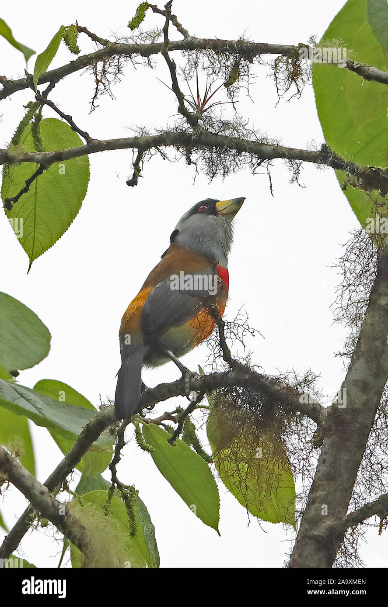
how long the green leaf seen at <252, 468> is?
About 9.7 cm
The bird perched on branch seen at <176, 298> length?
About 20.0 cm
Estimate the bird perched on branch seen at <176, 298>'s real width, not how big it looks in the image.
About 6.7 cm
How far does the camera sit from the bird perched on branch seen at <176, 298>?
About 80.4 cm
